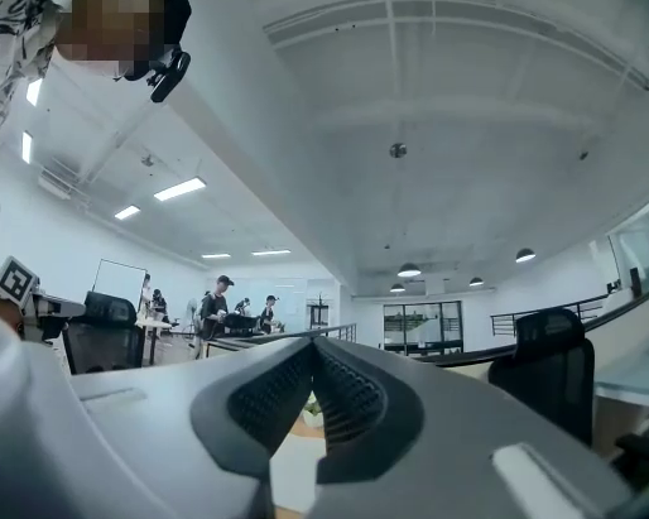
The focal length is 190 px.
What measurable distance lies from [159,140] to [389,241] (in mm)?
5792

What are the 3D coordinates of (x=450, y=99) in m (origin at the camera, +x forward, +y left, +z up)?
(1.706, -1.628, 1.989)

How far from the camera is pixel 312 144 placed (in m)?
2.298

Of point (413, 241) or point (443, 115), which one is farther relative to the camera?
point (413, 241)

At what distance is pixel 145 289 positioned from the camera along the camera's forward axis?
3.084 metres

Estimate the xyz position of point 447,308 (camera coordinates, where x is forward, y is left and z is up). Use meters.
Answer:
(6.257, -4.457, -1.831)

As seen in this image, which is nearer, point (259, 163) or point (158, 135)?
point (259, 163)

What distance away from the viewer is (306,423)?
25.40 inches

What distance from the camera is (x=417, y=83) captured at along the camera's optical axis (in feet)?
5.300

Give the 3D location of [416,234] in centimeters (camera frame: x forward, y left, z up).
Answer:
(505.9, -256.8, 68.1)

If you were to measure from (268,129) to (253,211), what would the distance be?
332.8 centimetres

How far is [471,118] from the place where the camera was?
74.04 inches

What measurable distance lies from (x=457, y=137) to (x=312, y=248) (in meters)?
2.802

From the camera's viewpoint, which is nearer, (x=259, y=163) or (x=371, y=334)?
(x=259, y=163)

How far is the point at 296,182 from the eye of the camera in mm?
1847

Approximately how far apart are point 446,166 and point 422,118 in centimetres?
113.7

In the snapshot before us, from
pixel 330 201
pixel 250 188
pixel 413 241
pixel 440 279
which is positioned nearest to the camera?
pixel 250 188

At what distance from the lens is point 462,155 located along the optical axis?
254.2 centimetres

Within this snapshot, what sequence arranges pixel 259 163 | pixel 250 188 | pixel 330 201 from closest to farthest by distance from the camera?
pixel 259 163 < pixel 250 188 < pixel 330 201

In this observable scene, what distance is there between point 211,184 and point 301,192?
8.645 feet

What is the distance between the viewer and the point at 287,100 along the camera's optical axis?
61.11 inches

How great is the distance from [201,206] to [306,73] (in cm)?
384.5

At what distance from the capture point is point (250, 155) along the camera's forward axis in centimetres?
112.7
